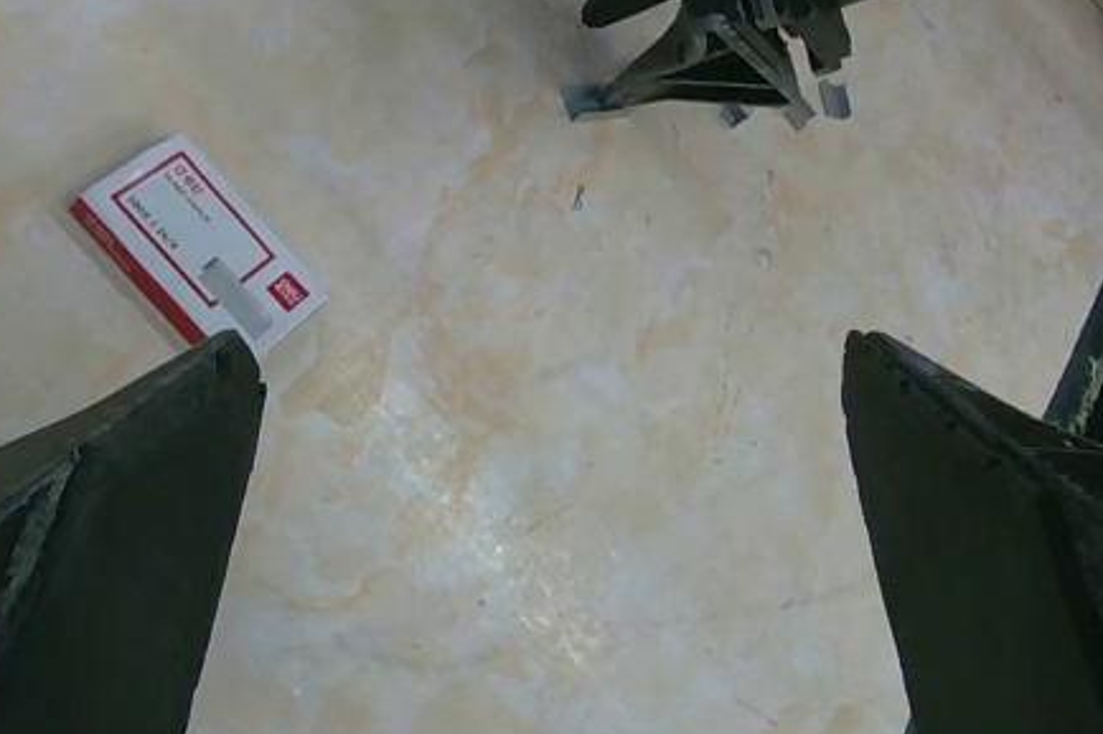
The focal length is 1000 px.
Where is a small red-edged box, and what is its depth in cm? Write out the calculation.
Location: (169, 219)
Opposite edges: (121, 168), (279, 341)
Apparent span = sqrt((279 - 121)^2 + (341 - 168)^2) = 234 px
Real span ≈ 6.7 cm
Distance from the camera = focal length * real span / apparent span = 1000 * 6.7 / 234 = 28.6 cm
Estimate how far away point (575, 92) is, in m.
0.407
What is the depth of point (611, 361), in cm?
36.8
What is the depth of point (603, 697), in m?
0.318
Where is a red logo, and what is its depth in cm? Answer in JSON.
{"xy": [288, 293], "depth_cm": 29.8}
